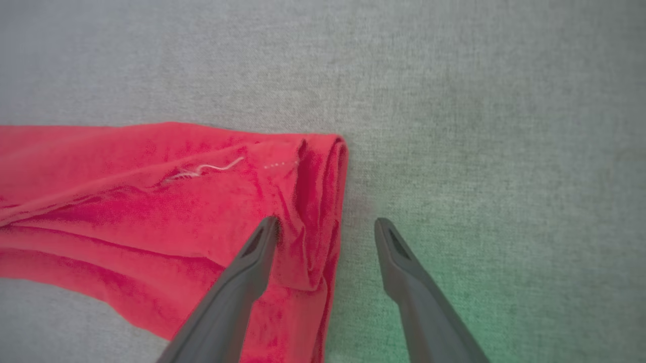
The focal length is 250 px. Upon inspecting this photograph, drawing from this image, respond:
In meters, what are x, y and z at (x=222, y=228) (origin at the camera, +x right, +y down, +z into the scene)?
(-0.049, 0.023, 0.123)

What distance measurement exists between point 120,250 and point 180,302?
49 millimetres

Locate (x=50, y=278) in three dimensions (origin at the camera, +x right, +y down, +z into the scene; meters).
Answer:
(-0.172, 0.061, 0.148)

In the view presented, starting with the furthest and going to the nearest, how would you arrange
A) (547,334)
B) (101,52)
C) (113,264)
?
(101,52) > (113,264) > (547,334)

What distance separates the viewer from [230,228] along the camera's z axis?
12.1cm

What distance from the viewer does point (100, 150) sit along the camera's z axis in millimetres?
140

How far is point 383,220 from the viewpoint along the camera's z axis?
0.101 meters

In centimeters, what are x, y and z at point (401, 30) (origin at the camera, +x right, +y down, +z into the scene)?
(4.6, -8.7, 14.1)

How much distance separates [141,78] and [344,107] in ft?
0.488

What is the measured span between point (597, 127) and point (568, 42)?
0.159ft

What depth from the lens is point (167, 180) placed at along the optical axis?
5.21 inches

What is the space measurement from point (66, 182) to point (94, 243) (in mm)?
41

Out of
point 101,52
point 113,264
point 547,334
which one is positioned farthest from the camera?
point 101,52

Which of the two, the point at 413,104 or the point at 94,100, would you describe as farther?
the point at 94,100

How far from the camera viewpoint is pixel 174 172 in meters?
0.131

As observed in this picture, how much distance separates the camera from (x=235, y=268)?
0.249 ft

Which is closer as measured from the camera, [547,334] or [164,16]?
[547,334]

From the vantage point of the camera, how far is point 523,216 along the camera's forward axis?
4.17 inches

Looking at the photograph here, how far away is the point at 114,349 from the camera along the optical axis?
0.142m

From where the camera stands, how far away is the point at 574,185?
0.104 m

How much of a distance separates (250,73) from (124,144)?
84 millimetres

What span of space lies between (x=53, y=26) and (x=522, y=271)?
1.337 feet

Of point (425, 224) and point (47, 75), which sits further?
point (47, 75)
